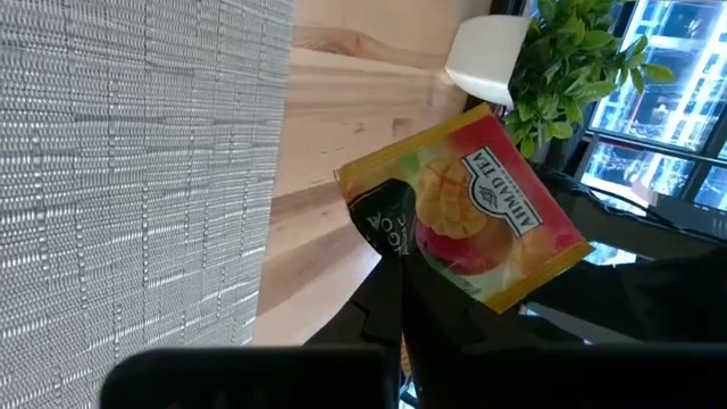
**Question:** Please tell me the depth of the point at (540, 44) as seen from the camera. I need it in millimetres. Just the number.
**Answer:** 315

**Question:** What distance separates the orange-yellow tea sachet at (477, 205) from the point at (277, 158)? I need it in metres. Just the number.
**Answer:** 0.134

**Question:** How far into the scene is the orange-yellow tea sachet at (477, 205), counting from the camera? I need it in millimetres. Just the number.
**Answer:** 121

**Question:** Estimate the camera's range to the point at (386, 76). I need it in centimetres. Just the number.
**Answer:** 28.6

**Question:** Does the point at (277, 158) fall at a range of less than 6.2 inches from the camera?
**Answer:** no

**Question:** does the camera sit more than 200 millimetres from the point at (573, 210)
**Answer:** yes

